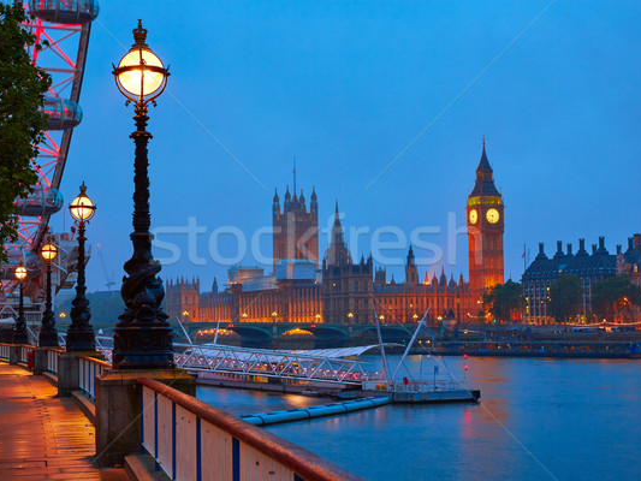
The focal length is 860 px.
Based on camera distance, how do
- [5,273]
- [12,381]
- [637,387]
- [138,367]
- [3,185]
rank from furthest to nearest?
[637,387] → [5,273] → [12,381] → [3,185] → [138,367]

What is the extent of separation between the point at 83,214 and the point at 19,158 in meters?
1.95

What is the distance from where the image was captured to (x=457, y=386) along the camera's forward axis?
7214cm

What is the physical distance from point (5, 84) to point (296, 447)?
48.7 ft

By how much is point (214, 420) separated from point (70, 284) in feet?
215

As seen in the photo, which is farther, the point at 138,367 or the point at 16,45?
the point at 16,45

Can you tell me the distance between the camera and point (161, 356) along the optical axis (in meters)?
10.4

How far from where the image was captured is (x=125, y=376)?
9.92 meters

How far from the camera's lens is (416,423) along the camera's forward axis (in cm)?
5542

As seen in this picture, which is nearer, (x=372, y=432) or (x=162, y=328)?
(x=162, y=328)

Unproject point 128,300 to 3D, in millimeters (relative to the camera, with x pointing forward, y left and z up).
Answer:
(10595, 2374, -735)

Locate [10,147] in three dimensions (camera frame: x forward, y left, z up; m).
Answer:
(17.26, 6.24, 1.87)

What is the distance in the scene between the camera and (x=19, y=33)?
725 inches

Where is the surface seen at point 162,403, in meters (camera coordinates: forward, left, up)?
(8.50, 1.56, -1.61)

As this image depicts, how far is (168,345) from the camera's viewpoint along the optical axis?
10551 millimetres

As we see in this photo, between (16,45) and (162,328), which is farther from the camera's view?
(16,45)

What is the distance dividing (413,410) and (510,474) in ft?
72.3

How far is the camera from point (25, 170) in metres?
17.4

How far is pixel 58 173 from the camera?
49468 mm

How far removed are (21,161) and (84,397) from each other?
4.95 metres

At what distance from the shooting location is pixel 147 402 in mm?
9465

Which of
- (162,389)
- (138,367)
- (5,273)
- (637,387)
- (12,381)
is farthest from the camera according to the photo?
(637,387)

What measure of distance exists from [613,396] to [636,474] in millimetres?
27710
